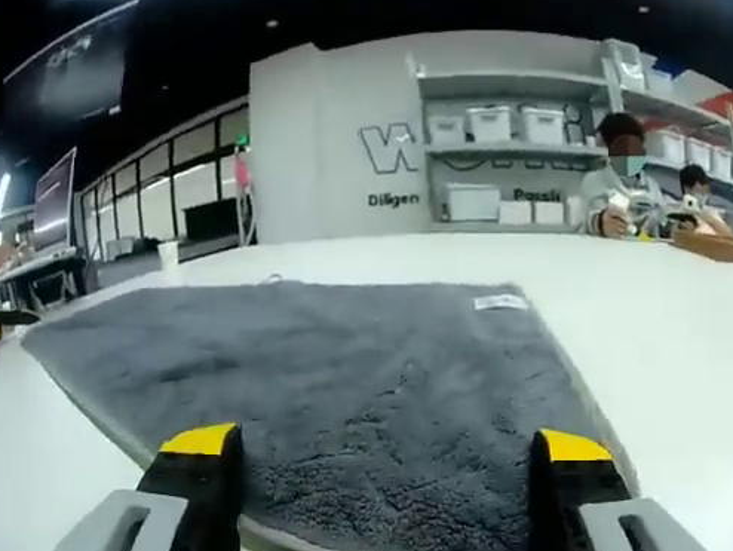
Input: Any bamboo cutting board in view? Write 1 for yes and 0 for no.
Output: 0
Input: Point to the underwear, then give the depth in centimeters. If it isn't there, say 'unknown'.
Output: unknown
Input: At which pixel can you see a small white label, and how far away, in centimeters? If it isn't there, say 'unknown'.
Output: (500, 302), 30.2 centimeters
